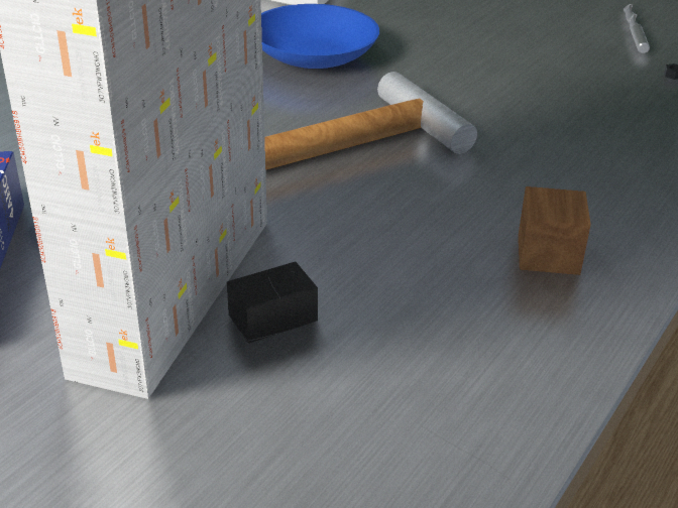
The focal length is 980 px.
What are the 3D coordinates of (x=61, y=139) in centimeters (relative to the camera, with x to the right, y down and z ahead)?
(-13.2, -5.4, 47.0)

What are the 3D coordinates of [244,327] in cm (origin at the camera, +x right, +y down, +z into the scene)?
(-5.7, 4.4, 59.6)

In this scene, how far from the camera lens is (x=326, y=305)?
2.069ft

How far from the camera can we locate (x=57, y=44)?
44.0cm

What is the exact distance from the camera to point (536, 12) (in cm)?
104.9

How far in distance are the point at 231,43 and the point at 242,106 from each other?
0.159 ft

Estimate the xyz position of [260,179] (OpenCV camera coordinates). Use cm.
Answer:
(-5.4, -5.1, 67.3)

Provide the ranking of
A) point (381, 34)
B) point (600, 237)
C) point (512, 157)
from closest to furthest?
1. point (600, 237)
2. point (512, 157)
3. point (381, 34)

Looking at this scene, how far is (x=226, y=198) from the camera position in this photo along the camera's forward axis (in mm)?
616

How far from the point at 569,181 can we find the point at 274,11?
0.36 meters

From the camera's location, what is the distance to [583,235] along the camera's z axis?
2.113 feet

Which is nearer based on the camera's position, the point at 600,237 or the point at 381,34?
the point at 600,237

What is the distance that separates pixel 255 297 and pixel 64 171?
6.03 inches

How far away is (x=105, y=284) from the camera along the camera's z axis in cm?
51.6

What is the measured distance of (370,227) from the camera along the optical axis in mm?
705

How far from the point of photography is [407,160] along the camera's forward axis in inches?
30.86

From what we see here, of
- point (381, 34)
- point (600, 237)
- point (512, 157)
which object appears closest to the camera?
point (600, 237)

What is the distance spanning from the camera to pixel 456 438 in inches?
21.15

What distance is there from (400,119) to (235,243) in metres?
0.22

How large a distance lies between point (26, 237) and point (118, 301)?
0.647ft

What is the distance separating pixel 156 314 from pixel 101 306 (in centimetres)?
3.3

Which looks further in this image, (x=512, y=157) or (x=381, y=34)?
(x=381, y=34)
